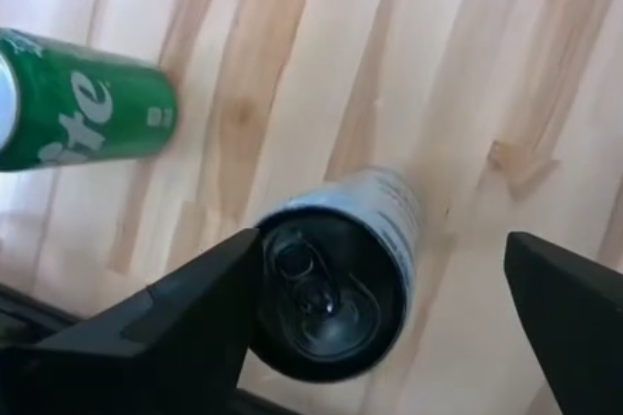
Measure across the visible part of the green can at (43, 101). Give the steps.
Actual span ≈ 6.1 cm
Edges: (27, 169), (58, 42)
Span in pixels = sqrt((58 - 27)^2 + (169 - 42)^2) = 131 px
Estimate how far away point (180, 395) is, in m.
0.07
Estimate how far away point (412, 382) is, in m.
0.30
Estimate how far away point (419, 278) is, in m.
0.29
